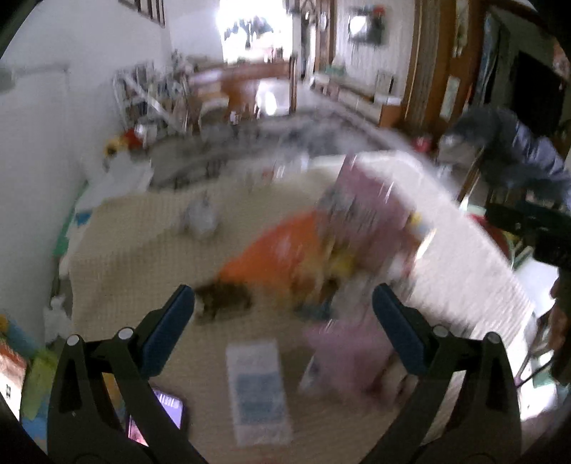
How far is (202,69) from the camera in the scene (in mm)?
567

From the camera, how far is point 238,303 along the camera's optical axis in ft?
0.822

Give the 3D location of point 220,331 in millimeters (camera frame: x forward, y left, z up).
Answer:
(237, 77, -130)

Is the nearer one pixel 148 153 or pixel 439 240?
pixel 439 240

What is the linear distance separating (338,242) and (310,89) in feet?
13.824

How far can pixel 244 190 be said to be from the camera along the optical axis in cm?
38.9

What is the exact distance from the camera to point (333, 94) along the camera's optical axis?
300.1 cm

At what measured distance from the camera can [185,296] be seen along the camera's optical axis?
94 mm

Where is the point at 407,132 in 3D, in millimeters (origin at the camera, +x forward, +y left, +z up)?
(2255, -1541, 1142)

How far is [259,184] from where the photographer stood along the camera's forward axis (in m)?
0.390

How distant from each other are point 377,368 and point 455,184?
2.304 m

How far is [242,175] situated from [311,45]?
15.883ft

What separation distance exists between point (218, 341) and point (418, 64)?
288.4 centimetres

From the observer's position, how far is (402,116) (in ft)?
7.410

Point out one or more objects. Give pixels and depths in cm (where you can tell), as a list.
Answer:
- crumpled grey scrap (201, 217): 28.3 cm
- orange wrapper (278, 250): 20.5 cm
- pink bag (367, 214): 18.7 cm
- checked tablecloth (135, 250): 29.1 cm
- phone (173, 408)
- patterned rug (249, 142): 54.7 cm

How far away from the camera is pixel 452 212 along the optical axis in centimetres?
36.3

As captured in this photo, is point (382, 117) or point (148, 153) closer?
point (148, 153)

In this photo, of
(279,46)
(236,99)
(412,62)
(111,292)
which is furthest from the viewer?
(279,46)
